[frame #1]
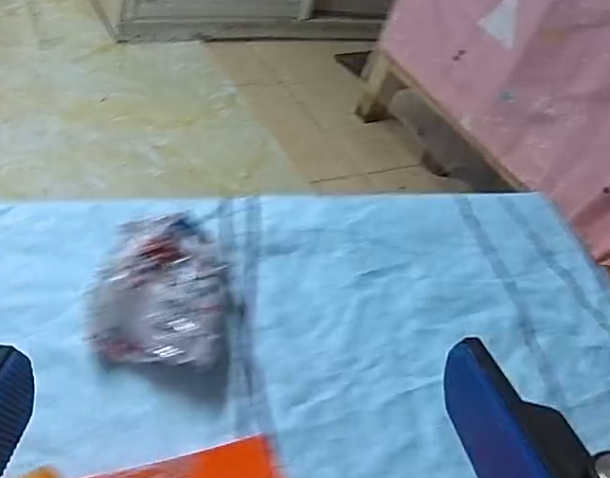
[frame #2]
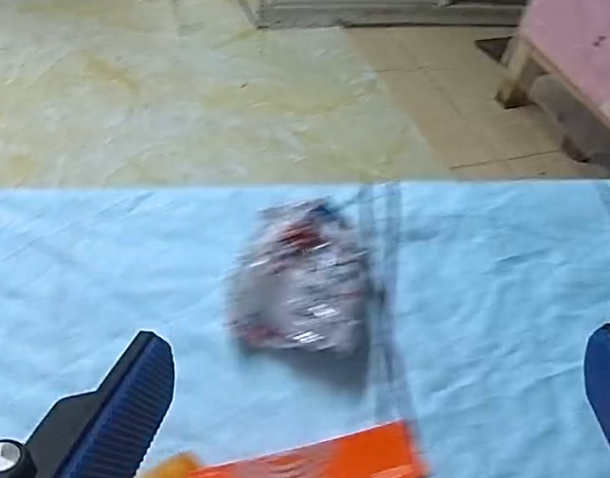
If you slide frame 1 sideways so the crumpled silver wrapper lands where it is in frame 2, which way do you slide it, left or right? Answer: right
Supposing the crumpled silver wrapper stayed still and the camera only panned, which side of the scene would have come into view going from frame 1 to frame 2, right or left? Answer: left
